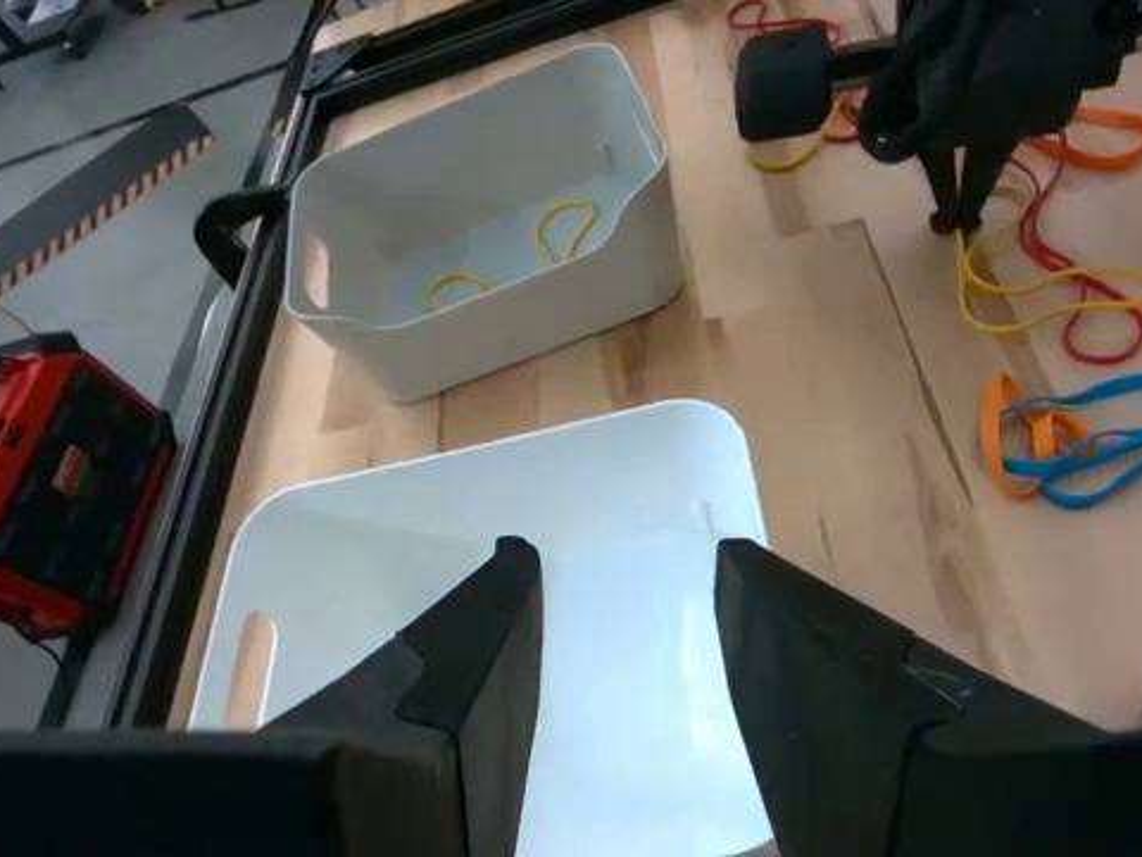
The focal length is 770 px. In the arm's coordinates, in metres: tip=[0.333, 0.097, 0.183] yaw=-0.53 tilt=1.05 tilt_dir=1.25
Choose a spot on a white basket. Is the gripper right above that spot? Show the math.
White basket: at (419, 203)
Going straight down, the gripper lands at: (791, 834)
Error right in the picture ≈ -0.152 m
Error up in the picture ≈ 0.347 m
Picture right, in the arm's axes = (cos(yaw), sin(yaw)) = (cos(-0.53), sin(-0.53)) = (0.863, -0.506)
Picture up, in the arm's axes = (-sin(yaw), cos(yaw)) = (0.506, 0.863)
Move = error right × picture right + error up × picture up = -0.152 × (0.863, -0.506) + 0.347 × (0.506, 0.863) = (0.044, 0.376) m
New position = tip + move = (0.333, 0.097) + (0.044, 0.376) = (0.377, 0.473) m
Length of the move = √(0.044² + 0.376²) = 0.379 m
Lined up (within 0.02 m)? 0.379 ≥ 0.02, so no
